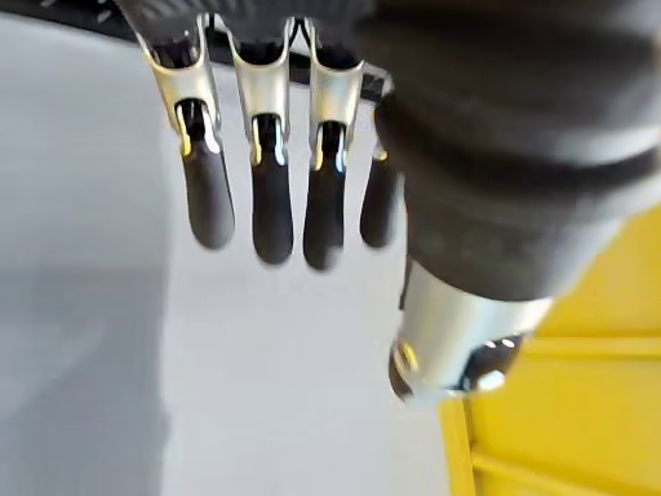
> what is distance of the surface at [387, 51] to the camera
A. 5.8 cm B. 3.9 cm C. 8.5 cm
A. 5.8 cm
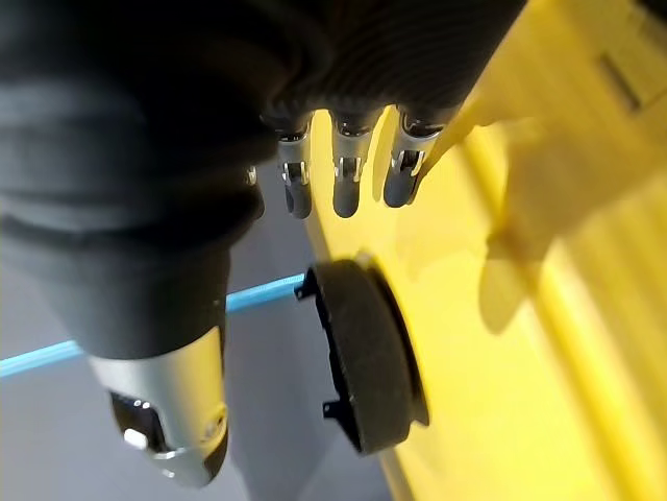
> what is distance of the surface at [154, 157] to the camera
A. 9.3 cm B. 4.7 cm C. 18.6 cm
B. 4.7 cm
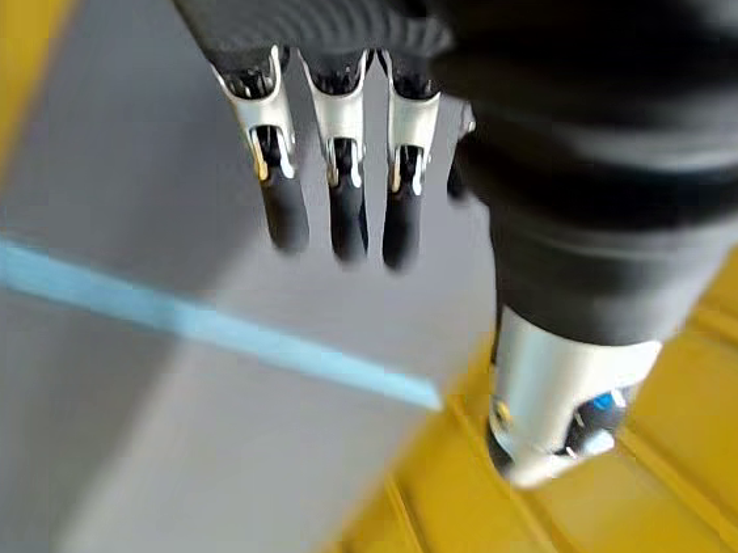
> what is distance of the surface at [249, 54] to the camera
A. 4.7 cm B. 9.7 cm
B. 9.7 cm
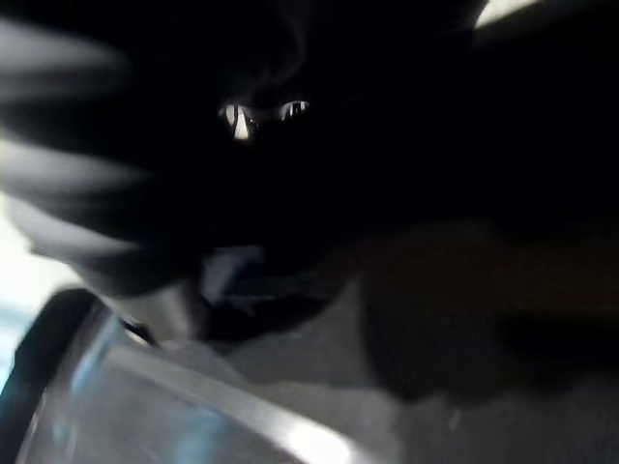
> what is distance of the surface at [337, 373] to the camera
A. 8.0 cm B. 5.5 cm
A. 8.0 cm
